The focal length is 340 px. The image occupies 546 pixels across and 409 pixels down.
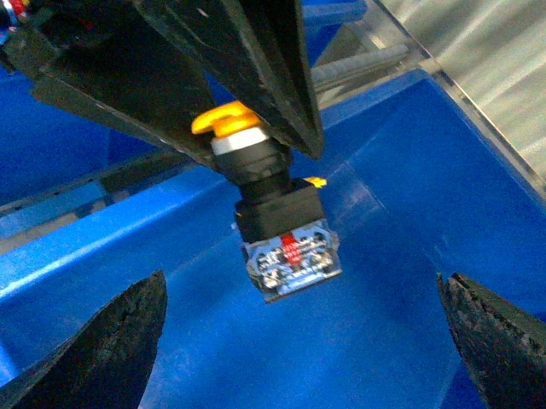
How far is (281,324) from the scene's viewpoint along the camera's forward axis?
1.218 ft

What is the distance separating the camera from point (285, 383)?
0.343m

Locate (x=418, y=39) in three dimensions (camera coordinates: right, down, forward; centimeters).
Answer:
(40.3, -47.0, 93.5)

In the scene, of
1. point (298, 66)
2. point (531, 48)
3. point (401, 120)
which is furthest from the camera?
point (531, 48)

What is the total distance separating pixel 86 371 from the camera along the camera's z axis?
0.067 metres

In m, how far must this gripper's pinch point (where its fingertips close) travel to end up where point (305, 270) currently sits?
0.035

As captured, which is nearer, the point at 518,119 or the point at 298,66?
the point at 298,66

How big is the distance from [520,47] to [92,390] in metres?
1.077

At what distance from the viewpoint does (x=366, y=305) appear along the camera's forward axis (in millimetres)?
438

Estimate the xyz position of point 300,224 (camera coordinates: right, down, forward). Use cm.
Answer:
(1.1, 0.6, 13.1)

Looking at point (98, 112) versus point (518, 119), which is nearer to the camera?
point (98, 112)

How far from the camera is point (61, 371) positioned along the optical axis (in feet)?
0.212

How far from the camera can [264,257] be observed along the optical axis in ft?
0.432

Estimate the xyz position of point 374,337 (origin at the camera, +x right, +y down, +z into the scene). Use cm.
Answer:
(12.5, 16.0, 41.9)

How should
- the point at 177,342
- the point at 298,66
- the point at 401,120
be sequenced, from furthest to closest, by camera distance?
the point at 401,120, the point at 177,342, the point at 298,66

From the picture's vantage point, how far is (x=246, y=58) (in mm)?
83

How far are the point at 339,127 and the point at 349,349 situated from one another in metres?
0.255

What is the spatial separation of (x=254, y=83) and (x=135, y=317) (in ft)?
0.221

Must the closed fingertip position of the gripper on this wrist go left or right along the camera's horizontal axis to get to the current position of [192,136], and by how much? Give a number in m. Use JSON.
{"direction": "left", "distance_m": 0.040}

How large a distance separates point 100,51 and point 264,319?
307 mm

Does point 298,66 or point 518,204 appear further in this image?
point 518,204

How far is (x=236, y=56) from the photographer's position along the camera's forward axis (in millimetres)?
83

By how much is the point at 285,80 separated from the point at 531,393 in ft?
0.336

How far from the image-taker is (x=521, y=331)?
0.237ft

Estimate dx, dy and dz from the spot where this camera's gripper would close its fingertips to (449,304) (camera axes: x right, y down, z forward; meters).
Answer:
(0.043, 0.005, -0.003)

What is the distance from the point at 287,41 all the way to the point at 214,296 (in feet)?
0.954

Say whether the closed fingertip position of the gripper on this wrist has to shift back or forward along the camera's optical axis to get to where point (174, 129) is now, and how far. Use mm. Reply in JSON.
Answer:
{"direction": "forward", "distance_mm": 29}
